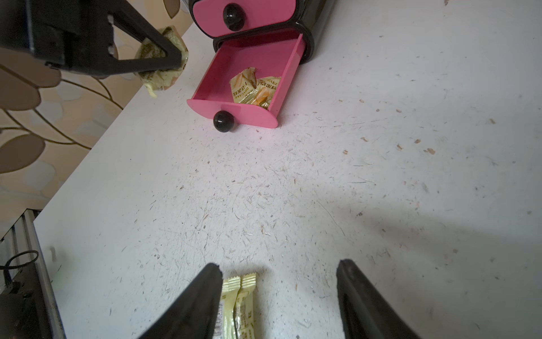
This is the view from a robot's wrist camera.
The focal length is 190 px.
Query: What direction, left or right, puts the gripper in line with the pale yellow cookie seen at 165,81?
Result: Left.
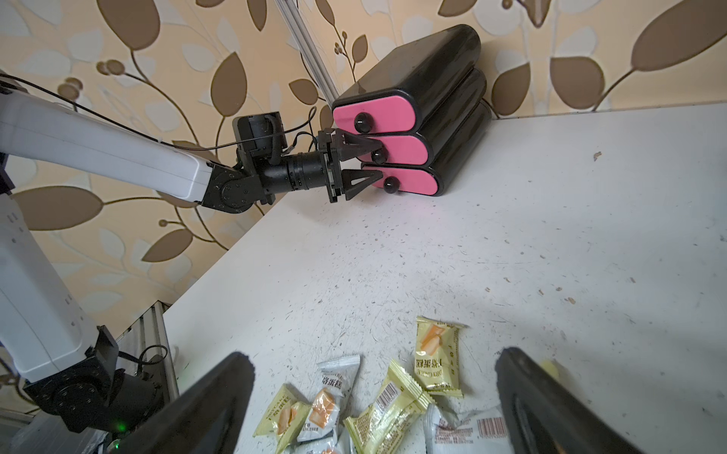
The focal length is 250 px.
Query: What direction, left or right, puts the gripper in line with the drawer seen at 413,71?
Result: Right.
